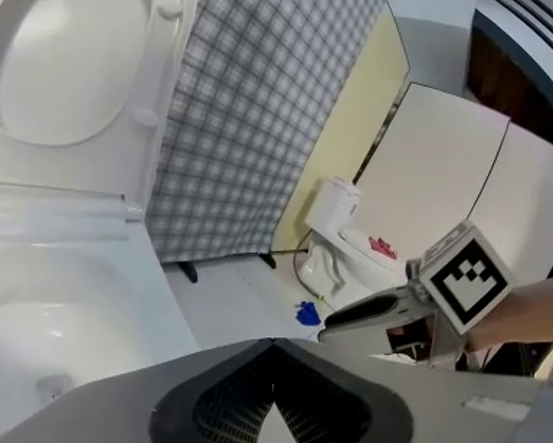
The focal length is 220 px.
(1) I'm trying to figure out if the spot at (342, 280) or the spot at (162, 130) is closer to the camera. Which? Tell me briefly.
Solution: The spot at (162, 130).
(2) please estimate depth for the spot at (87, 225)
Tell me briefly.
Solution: About 10.0 in.
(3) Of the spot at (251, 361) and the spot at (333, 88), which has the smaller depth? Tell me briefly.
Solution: Should be the spot at (251, 361).
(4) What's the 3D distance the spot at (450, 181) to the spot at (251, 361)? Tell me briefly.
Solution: Around 73.9 in, point to point.
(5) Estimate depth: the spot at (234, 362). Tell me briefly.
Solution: Roughly 3.0 in from the viewpoint.
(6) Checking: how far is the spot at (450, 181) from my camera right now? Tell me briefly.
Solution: Looks like 54.6 in.
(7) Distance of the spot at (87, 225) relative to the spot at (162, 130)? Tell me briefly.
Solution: I'd say 7.6 in.
